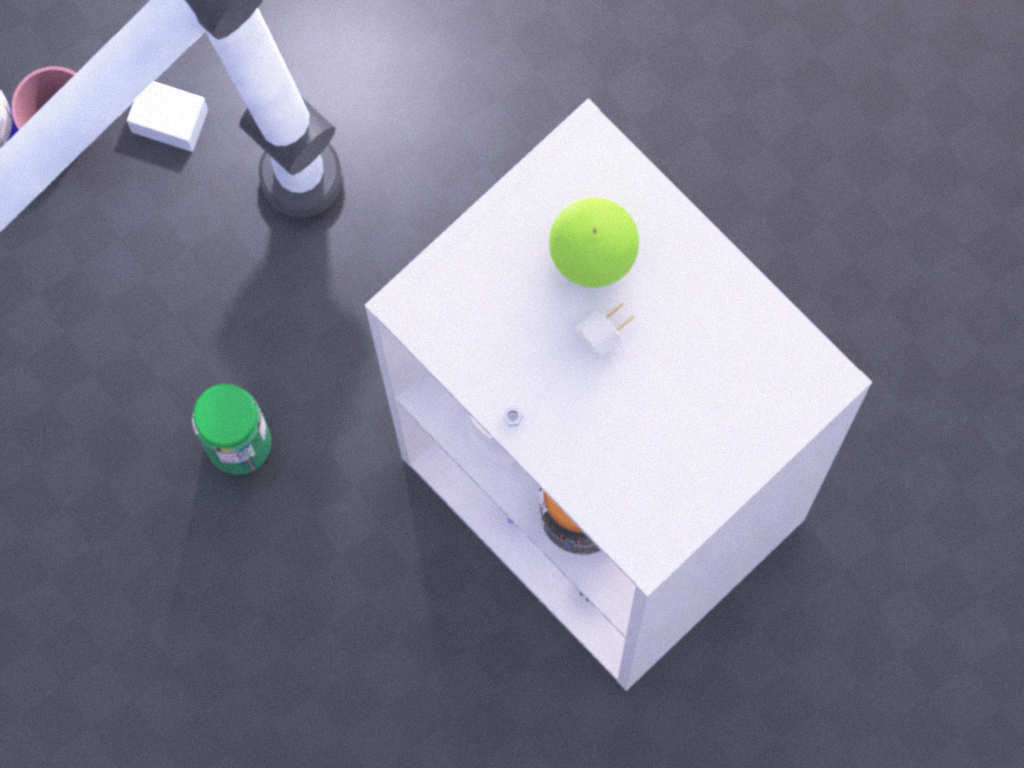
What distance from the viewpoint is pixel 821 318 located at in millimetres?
3076

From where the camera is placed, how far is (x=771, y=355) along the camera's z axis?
7.913ft

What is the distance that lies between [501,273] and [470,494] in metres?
0.635

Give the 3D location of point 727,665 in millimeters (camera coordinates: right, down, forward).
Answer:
(202, 264, 3009)

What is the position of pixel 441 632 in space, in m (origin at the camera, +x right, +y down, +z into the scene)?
(-0.066, 0.233, 3.019)

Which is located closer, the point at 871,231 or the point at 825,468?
the point at 825,468

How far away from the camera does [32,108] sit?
3091 mm

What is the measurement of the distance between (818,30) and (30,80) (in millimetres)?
763

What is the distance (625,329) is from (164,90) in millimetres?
824

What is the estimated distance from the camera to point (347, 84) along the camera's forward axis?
3.128 metres

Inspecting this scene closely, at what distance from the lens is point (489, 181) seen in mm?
3107

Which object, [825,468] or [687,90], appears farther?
[687,90]

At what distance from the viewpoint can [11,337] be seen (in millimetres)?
3080

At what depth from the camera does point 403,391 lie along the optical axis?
2729 mm

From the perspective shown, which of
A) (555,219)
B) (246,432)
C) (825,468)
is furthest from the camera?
(246,432)

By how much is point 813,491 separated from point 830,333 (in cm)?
27.9

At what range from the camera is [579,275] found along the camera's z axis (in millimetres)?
2379
